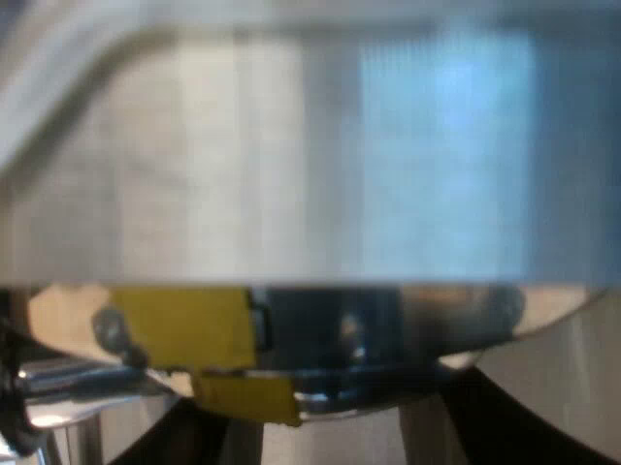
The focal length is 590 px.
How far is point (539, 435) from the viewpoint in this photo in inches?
2.84

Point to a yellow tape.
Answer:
[183, 325]
